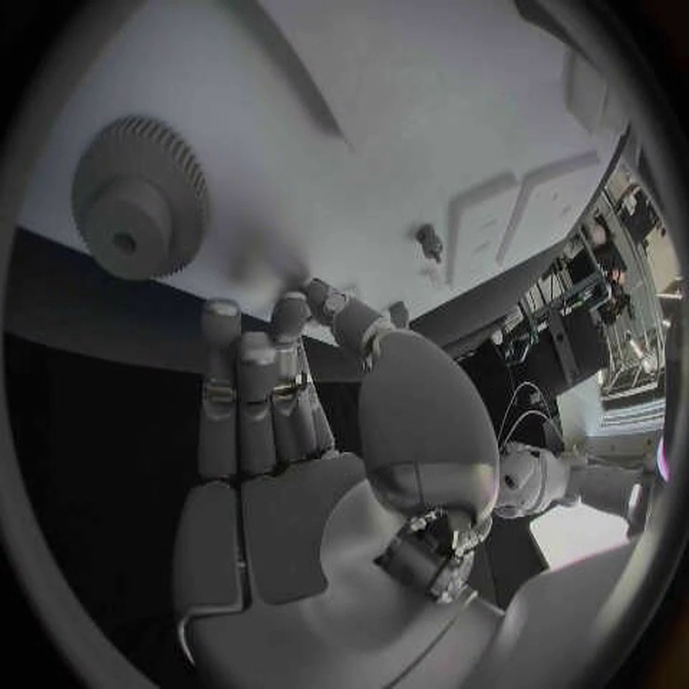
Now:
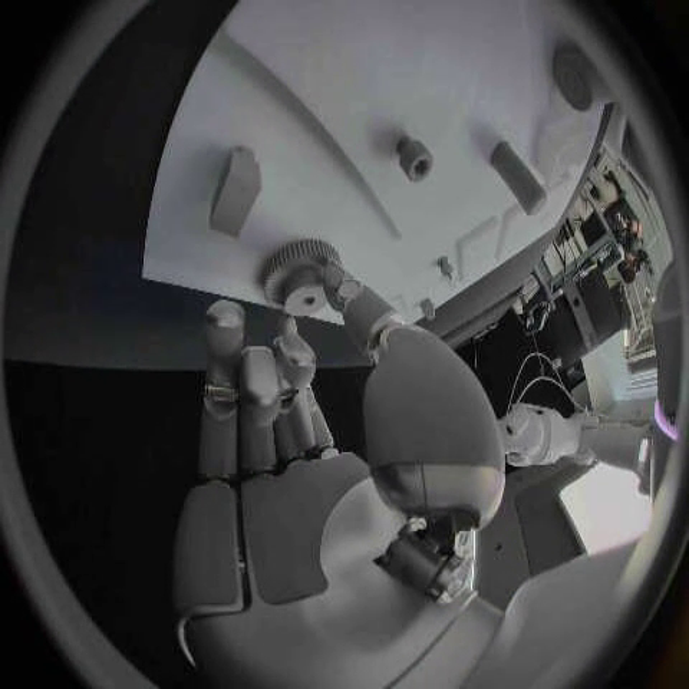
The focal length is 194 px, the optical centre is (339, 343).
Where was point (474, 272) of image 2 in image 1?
[467, 274]
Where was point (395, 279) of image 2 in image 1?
[342, 249]
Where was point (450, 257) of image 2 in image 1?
[438, 229]
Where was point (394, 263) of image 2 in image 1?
[334, 210]
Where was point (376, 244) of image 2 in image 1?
[286, 148]
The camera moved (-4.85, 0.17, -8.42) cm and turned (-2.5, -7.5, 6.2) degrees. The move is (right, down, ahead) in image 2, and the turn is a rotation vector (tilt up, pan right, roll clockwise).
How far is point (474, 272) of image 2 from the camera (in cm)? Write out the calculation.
Same point in image 1: (467, 274)
Lens distortion: too large to triangulate
Estimated depth ≈ 23.3 cm
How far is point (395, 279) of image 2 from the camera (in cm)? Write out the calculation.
Same point in image 1: (342, 249)
Lens distortion: too large to triangulate
Estimated depth ≈ 19.8 cm
